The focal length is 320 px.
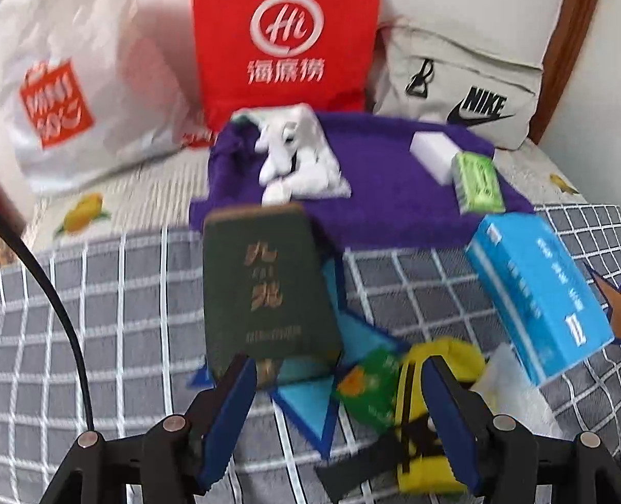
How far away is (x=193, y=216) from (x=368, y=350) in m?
0.17

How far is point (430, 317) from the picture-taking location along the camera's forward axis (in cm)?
24.8

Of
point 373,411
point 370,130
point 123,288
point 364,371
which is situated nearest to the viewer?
point 373,411

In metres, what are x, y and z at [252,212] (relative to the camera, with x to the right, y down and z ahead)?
(-0.043, -0.029, 0.227)

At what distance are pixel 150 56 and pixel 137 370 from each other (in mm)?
336

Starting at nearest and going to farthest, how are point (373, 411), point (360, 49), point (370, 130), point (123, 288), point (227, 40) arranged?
1. point (373, 411)
2. point (123, 288)
3. point (227, 40)
4. point (360, 49)
5. point (370, 130)

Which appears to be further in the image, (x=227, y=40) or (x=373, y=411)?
(x=227, y=40)

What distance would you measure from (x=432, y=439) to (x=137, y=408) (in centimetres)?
20.5

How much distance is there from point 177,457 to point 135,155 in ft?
1.23

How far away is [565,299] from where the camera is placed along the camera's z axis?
7.69 inches

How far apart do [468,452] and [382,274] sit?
0.711ft

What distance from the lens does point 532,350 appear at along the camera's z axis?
0.20 metres

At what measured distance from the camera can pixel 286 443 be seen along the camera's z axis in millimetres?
180

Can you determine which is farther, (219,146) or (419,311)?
(219,146)

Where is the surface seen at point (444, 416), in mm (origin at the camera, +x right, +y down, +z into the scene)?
(40, 49, 79)

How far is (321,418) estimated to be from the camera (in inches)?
7.62

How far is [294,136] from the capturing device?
33.4 cm

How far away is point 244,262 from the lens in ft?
0.65

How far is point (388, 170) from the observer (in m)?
0.37

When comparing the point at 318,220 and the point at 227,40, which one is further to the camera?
the point at 227,40

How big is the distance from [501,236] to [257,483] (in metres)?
0.27

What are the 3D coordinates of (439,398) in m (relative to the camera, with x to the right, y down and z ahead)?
(0.040, 0.046, 0.086)

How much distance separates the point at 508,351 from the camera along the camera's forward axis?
0.23 metres
